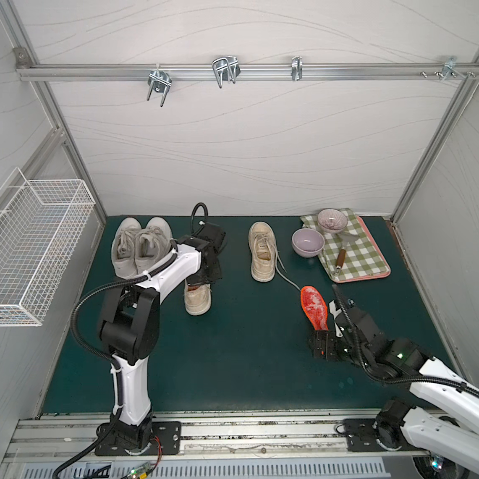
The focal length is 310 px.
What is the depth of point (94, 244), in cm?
120.2
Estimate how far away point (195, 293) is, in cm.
90.3
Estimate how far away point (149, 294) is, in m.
0.520
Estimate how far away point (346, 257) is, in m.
1.106
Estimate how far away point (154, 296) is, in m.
0.516
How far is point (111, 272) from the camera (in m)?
1.023
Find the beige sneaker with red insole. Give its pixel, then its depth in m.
(261, 235), 1.079 m
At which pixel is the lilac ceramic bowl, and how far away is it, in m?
(307, 242), 1.125 m
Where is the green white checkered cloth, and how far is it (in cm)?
(355, 260), 109.6 cm
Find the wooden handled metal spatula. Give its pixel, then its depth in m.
(346, 239), 1.136 m
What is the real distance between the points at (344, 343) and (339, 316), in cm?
5.5
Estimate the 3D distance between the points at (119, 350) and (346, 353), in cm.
46.4
